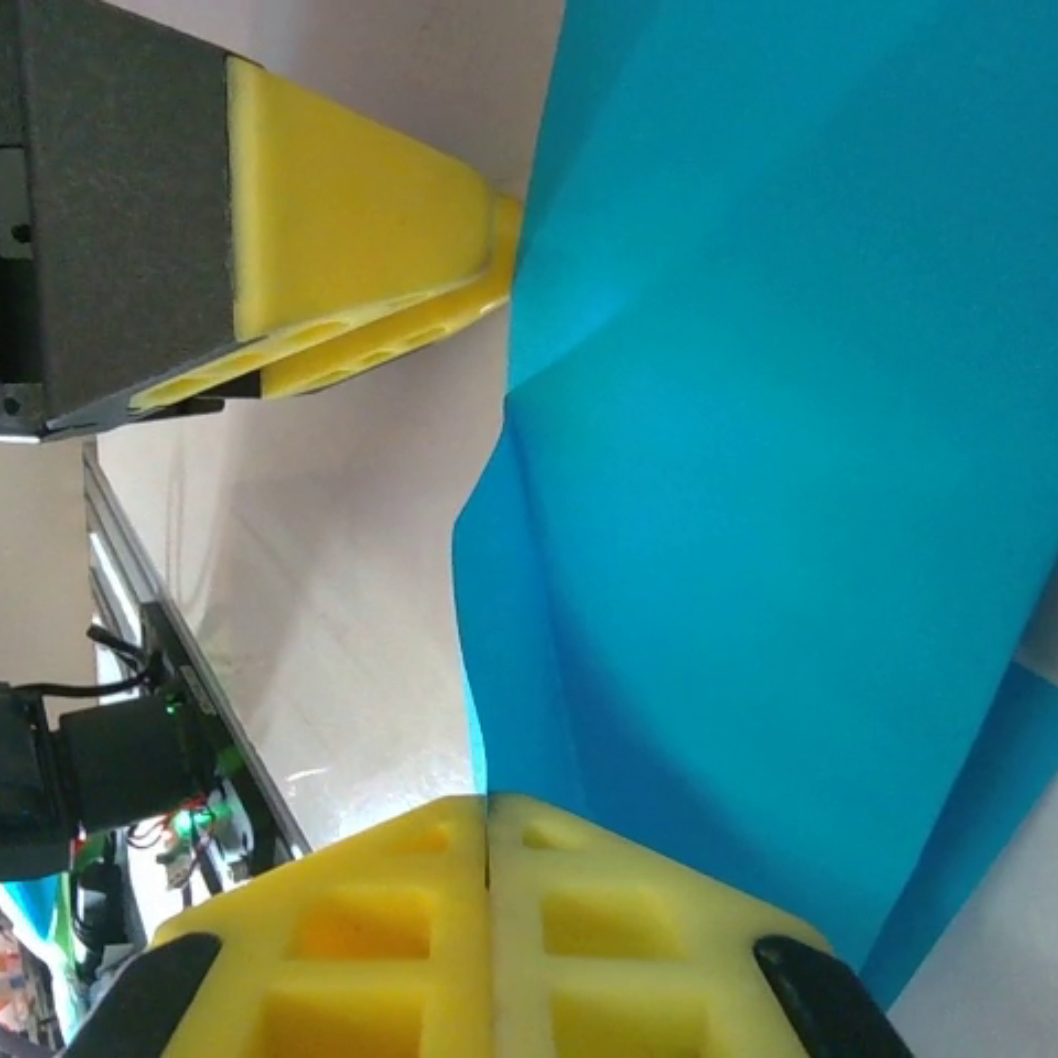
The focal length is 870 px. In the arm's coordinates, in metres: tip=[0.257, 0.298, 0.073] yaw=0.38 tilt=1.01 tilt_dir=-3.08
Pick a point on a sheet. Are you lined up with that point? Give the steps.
Sheet: at (834, 439)
Spot straight below the gripper: (801, 726)
Gap right in the picture ≈ 0.001 m
Gap up in the picture ≈ 0.040 m
Picture right, in the arm's axes = (cos(yaw), sin(yaw)) = (cos(0.38), sin(0.38)) = (0.929, 0.371)
Picture up, in the arm's axes = (-sin(yaw), cos(yaw)) = (-0.371, 0.929)
Move = gap right · picture right + gap up · picture up = 0.001 · (0.929, 0.371) + 0.040 · (-0.371, 0.929) = (-0.014, 0.038) m
New position = tip + move = (0.257, 0.298) + (-0.014, 0.038) = (0.243, 0.336) m
Length of the move = √((-0.014)² + 0.038²) = 0.040 m
Lined up (within 0.02 m)? 0.040 ≥ 0.02, so no
